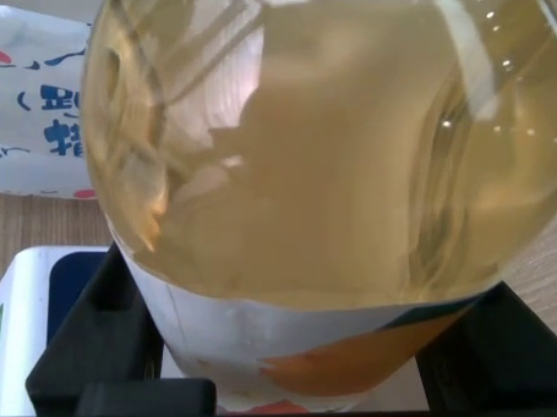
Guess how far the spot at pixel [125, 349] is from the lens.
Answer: Depth: 71 mm.
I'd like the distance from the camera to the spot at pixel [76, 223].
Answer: Somewhere near 205 mm.
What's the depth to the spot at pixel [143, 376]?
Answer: It's roughly 71 mm from the lens.
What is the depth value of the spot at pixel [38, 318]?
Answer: Close to 122 mm.
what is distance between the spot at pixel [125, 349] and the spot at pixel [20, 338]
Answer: I get 74 mm.
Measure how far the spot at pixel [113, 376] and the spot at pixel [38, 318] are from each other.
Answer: Just about 75 mm.
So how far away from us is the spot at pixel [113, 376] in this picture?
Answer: About 66 mm.
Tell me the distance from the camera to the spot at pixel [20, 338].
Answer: Its depth is about 119 mm.
